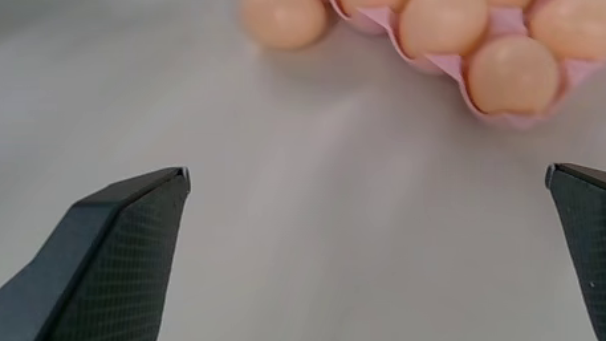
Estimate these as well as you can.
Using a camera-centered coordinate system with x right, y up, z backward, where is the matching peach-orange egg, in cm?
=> [7.0, 2.8, -21.8]
